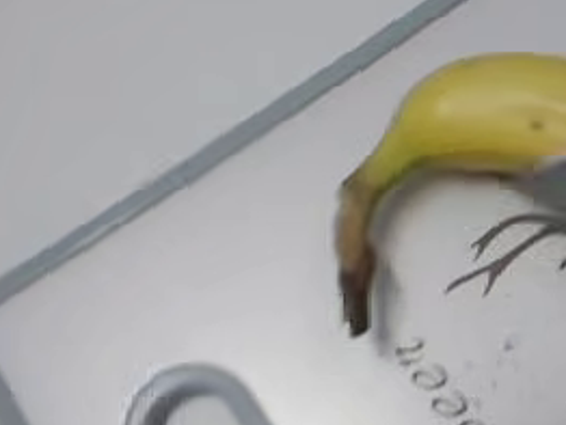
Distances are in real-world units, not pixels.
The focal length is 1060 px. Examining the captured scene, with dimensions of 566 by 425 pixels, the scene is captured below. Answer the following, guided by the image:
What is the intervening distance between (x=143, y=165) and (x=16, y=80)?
5.9 cm

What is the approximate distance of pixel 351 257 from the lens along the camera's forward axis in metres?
0.288

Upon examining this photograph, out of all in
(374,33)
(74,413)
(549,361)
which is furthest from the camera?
(374,33)

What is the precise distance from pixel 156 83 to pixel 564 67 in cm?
13.8

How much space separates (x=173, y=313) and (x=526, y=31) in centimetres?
14.2

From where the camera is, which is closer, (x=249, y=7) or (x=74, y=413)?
(x=74, y=413)

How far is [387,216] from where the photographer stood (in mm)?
322

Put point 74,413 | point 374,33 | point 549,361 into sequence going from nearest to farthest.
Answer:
point 549,361, point 74,413, point 374,33

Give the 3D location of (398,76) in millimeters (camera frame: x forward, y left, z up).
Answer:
(341, -37, 44)

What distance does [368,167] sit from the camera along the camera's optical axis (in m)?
0.301

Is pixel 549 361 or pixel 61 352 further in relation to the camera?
pixel 61 352

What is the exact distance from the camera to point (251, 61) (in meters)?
0.356

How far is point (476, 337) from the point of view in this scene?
30.3cm

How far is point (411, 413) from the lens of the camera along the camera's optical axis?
29.9 cm

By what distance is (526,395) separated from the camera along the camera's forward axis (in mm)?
294

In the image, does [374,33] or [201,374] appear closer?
[201,374]

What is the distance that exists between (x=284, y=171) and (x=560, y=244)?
89mm

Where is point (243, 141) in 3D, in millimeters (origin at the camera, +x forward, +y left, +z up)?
(341, 13, 23)

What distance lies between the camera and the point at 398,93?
1.109 ft

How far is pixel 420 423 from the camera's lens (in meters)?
0.297

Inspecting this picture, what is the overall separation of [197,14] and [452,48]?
0.292ft

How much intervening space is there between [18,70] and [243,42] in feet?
0.261

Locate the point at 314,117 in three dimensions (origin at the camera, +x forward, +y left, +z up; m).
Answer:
(0.340, -0.010, 0.030)
